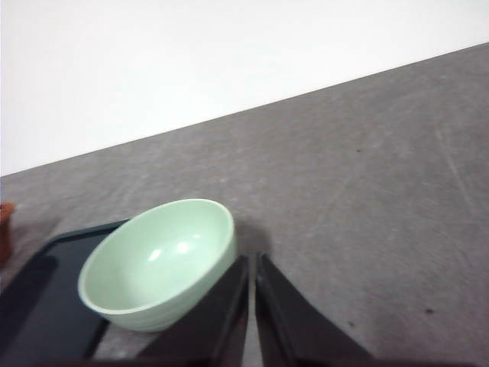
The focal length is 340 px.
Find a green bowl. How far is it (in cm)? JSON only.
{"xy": [153, 267], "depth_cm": 36.0}
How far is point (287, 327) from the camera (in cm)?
7.7
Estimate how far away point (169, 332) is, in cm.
7.6
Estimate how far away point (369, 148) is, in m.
0.45
